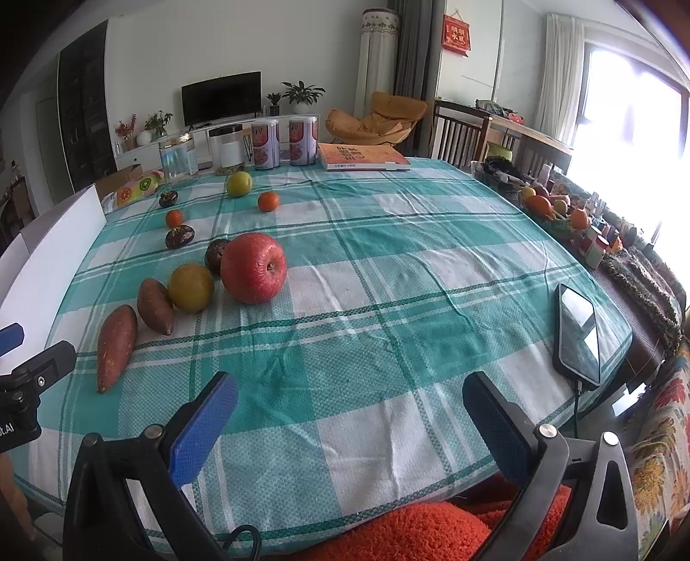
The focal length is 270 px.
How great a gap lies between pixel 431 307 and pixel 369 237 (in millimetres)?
140

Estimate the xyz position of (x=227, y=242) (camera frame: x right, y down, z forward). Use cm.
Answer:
(-14.5, -6.5, 28.9)

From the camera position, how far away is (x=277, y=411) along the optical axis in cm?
17.9

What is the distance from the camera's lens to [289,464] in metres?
0.152

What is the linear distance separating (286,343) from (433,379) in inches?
5.12

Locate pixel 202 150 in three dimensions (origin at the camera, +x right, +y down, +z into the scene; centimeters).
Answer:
(-154.5, -154.9, 218.0)

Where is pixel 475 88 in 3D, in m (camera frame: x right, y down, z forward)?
(1.269, -2.098, 1.821)

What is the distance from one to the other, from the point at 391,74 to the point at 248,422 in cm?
305.0

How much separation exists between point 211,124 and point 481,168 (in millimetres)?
2745

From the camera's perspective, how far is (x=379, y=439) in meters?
0.170

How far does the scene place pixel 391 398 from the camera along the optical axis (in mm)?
194

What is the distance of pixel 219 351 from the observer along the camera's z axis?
0.694 ft

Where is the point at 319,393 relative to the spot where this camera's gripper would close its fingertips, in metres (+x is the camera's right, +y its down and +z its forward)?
(-0.024, 0.037, 0.065)

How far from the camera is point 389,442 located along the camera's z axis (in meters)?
0.168

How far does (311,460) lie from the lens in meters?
0.156

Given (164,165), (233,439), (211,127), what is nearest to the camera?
(233,439)

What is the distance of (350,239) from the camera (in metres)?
0.349

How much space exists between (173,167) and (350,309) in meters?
0.564

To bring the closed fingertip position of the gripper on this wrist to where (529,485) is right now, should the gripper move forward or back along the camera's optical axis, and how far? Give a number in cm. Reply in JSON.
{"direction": "back", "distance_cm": 8.7}

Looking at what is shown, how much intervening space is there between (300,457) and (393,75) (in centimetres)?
307.4

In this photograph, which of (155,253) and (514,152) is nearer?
(155,253)

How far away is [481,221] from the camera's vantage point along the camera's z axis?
0.427 m

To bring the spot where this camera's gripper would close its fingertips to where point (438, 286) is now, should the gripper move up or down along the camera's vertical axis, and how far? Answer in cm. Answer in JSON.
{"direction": "up", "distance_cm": 4.9}

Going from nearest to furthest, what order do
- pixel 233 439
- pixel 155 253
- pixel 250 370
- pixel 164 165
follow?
pixel 233 439
pixel 250 370
pixel 155 253
pixel 164 165

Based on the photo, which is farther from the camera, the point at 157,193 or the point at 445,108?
the point at 445,108

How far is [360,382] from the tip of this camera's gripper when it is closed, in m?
0.081

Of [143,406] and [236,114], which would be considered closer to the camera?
[143,406]
